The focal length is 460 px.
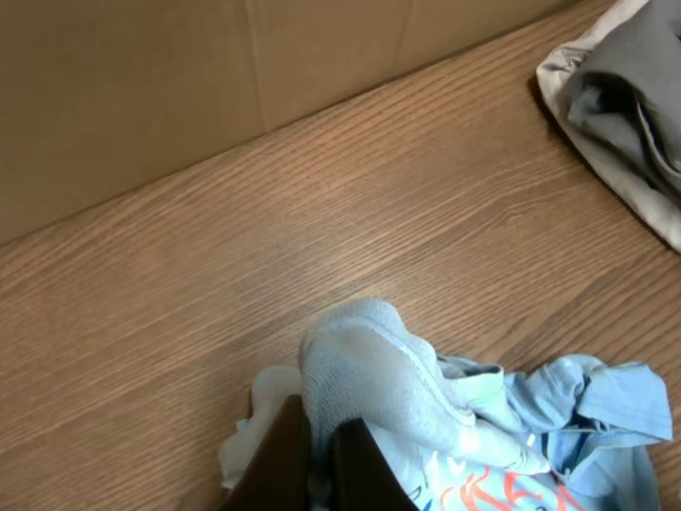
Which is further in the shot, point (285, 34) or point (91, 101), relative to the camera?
point (285, 34)

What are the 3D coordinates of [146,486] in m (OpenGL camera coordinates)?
(-0.148, -0.176, -0.344)

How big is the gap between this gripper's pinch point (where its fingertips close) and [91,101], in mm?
283

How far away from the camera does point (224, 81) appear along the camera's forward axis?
1.115 ft

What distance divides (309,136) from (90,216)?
0.694 feet

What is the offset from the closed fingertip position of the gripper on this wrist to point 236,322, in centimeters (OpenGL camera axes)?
(-8.3, -2.2, -28.8)

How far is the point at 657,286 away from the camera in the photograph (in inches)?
16.34

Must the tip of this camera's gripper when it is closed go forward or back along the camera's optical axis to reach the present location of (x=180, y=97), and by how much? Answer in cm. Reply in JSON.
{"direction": "forward", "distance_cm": 23.5}

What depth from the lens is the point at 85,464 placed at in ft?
1.134

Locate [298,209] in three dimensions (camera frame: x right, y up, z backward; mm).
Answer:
(-38, 41, -415)

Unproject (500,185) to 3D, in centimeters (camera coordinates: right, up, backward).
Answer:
(14.8, 6.5, -43.4)

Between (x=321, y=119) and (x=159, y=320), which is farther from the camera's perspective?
(x=321, y=119)

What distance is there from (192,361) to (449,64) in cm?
37.5

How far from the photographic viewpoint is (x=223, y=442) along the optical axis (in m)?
0.356

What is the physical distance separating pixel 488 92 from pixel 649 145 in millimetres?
153

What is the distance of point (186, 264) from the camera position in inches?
15.54

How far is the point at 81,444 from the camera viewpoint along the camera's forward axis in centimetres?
34.9

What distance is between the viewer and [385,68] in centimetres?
43.8

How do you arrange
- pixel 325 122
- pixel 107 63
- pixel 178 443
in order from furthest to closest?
1. pixel 325 122
2. pixel 178 443
3. pixel 107 63

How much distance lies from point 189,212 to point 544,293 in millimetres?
320

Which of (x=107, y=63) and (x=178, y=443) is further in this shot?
(x=178, y=443)

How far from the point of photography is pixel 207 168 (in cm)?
42.1

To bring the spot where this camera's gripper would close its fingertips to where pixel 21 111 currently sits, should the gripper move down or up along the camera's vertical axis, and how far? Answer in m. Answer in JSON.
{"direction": "up", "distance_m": 0.121}

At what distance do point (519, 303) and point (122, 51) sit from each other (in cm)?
35.4

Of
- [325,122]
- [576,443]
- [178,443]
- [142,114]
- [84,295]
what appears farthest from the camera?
[325,122]

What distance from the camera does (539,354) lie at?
1.284ft

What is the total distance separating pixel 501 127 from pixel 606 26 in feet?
0.403
